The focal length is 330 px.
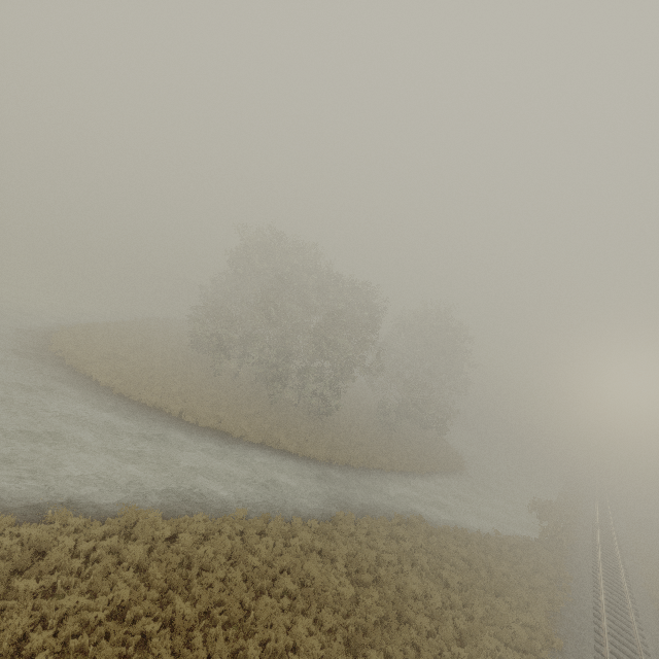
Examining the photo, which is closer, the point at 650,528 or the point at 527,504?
the point at 527,504

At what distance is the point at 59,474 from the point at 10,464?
1.69 meters

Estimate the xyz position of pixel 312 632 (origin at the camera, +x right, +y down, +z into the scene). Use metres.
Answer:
(-0.58, 10.44, 11.34)

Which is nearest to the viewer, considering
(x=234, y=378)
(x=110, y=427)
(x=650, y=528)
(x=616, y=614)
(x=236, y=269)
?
(x=110, y=427)

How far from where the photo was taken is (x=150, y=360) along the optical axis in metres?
29.7

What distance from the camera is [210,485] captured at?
17047 mm

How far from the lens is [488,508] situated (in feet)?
104

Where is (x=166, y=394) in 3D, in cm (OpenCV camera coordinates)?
(-1186, 475, 2394)

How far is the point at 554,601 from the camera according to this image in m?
19.0

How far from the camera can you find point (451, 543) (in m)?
21.0

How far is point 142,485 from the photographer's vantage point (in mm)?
14984

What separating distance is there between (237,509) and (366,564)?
648cm

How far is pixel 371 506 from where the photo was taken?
2200cm

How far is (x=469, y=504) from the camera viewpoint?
100.0ft

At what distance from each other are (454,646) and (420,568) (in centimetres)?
395

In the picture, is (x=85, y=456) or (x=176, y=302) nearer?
(x=85, y=456)

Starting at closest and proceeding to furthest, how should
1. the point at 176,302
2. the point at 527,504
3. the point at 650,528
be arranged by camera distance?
the point at 527,504
the point at 650,528
the point at 176,302

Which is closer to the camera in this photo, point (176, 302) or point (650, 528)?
point (650, 528)

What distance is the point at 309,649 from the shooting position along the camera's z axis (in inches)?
408

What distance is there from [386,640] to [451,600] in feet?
16.9
